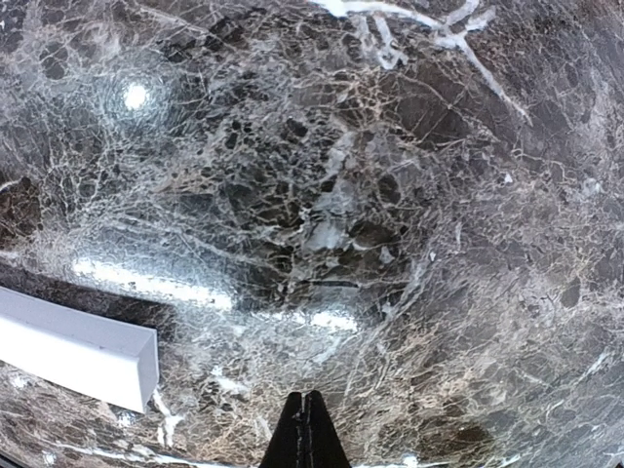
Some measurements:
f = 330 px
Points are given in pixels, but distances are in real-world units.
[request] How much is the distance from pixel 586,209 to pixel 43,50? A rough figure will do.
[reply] About 25 centimetres.
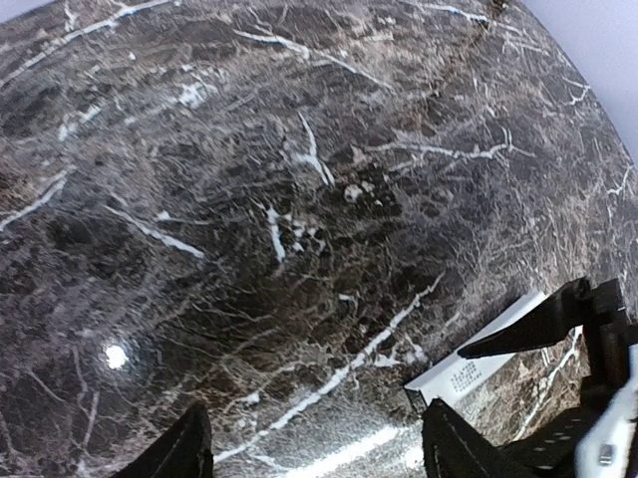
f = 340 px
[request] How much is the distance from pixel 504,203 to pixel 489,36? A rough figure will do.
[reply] About 30 centimetres.
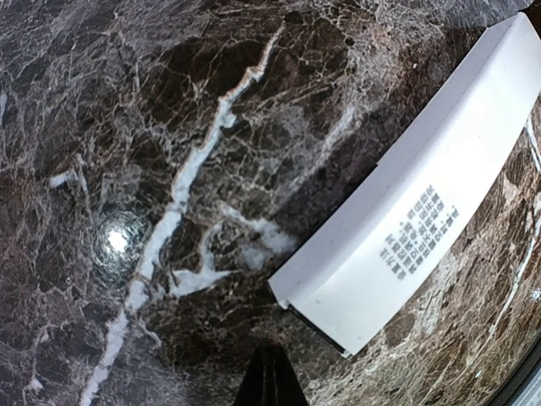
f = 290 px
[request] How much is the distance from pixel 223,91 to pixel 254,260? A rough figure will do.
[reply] About 5 centimetres.
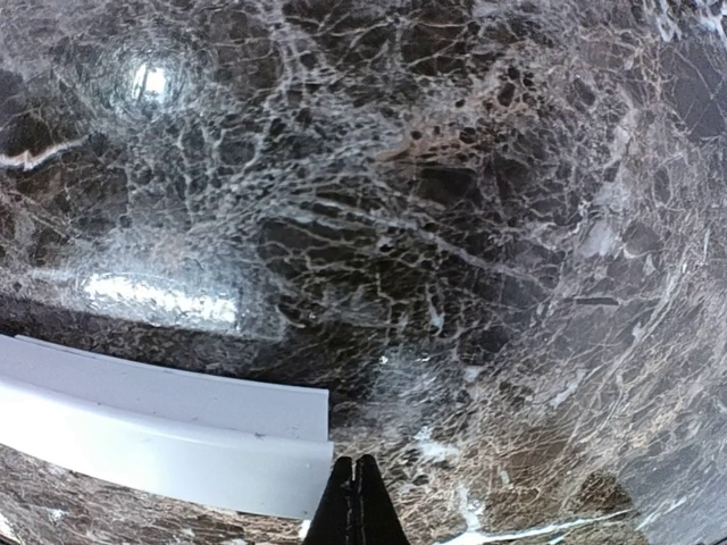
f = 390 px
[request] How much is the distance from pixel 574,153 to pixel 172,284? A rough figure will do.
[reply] About 11 centimetres.
